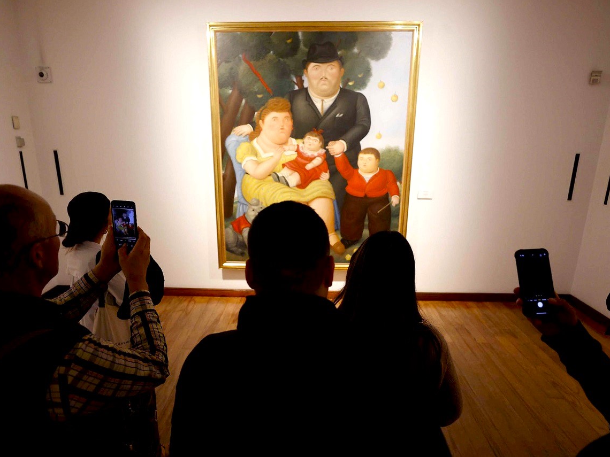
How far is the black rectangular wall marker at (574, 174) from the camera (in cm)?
282.2
